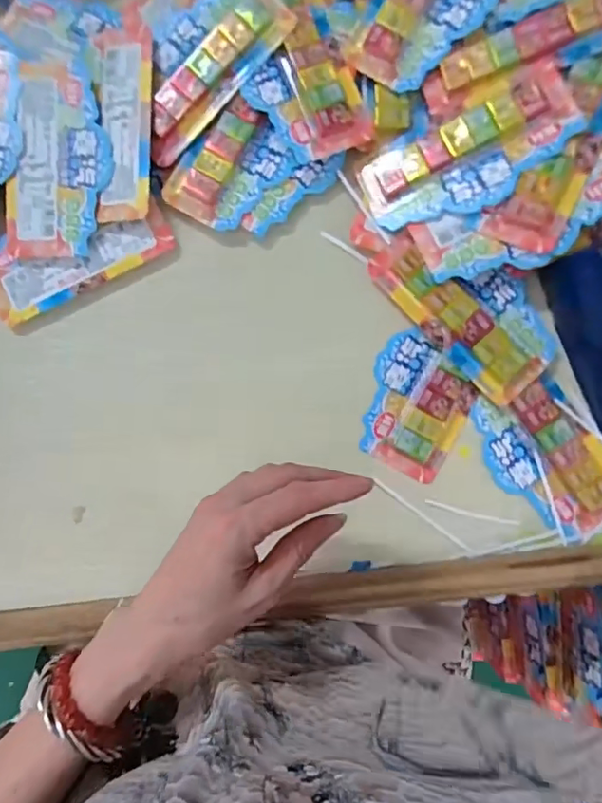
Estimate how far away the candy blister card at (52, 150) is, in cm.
39.7
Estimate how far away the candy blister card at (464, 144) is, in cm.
38.2
